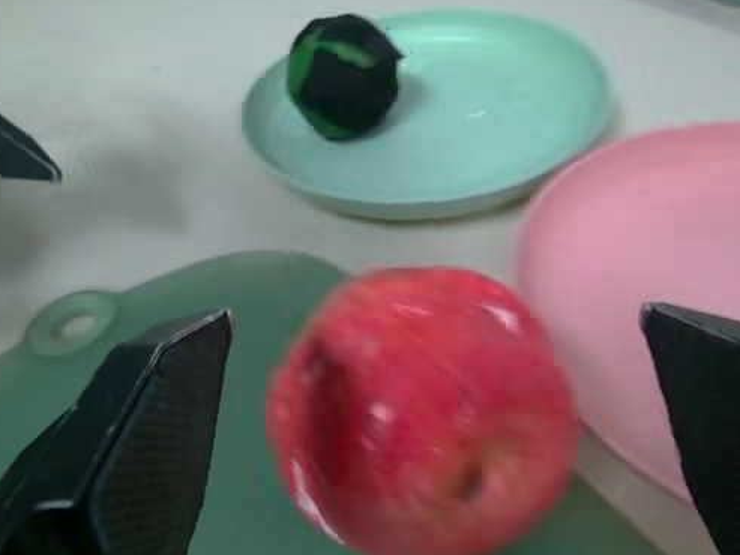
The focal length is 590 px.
**Which lies at the greater depth: point column 455, row 215 or the apple located at column 424, row 414?**
point column 455, row 215

**Tell me how far into the scene point column 344, row 132 sits, measured from the camera. [cm] Just the number.**
32.1

**Find which of point column 734, row 341 and point column 499, row 536 lies farther from the camera.**
point column 499, row 536

